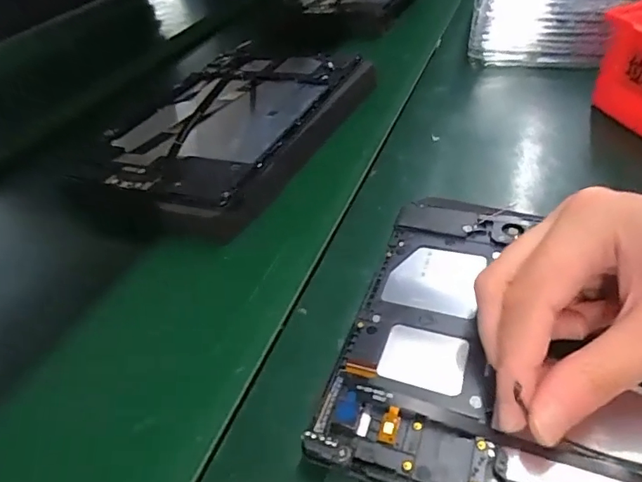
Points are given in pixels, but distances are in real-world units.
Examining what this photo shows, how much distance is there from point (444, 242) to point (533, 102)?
0.746 feet

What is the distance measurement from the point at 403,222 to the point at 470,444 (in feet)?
0.409

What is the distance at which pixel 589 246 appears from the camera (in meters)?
0.157

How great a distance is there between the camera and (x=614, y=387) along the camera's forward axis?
15.3 cm

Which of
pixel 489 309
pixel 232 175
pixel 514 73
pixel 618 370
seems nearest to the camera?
pixel 618 370

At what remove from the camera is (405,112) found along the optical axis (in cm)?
39.4

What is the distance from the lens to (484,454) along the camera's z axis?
0.160 m

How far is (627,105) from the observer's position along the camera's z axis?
0.334 meters

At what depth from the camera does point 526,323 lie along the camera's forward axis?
6.25 inches

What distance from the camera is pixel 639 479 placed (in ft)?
0.496

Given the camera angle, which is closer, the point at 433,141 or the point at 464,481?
the point at 464,481

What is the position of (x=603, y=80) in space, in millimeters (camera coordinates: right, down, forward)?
(206, -117, 348)

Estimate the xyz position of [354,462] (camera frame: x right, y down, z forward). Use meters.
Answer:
(0.012, 0.076, 0.164)

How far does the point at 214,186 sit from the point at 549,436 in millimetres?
227

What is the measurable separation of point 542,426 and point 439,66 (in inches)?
15.30

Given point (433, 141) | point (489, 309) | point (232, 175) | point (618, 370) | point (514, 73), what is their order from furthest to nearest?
point (514, 73) > point (433, 141) > point (232, 175) > point (489, 309) > point (618, 370)

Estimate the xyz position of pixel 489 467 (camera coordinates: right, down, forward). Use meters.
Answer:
(0.055, 0.074, 0.156)

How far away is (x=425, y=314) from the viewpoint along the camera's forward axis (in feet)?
0.693

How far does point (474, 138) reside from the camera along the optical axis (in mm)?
351

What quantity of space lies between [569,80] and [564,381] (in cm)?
34.7

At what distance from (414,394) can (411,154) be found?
0.208m

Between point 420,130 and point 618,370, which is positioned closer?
point 618,370

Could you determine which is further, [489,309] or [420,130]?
[420,130]
